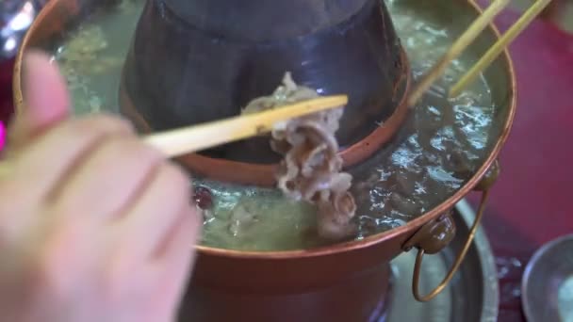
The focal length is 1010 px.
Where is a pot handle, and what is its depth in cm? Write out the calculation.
Position in the image: (444, 239)
Edges: (412, 292), (499, 164)
Apparent size = sqrt((499 - 412)^2 + (292 - 164)^2) = 155 px
Real size ≈ 11.8 cm
Depth = focal length * real size / apparent size = 1010 * 11.8 / 155 = 76.9 cm
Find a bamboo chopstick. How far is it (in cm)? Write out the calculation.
Position in the image: (236, 127)
Edges: (147, 142), (347, 99)
Apparent size = sqrt((347 - 147)^2 + (142 - 99)^2) = 205 px
Real size ≈ 11.1 cm
Depth = focal length * real size / apparent size = 1010 * 11.1 / 205 = 54.7 cm
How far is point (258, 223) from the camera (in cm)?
74.8
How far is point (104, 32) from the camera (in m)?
0.908
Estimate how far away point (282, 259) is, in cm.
67.8
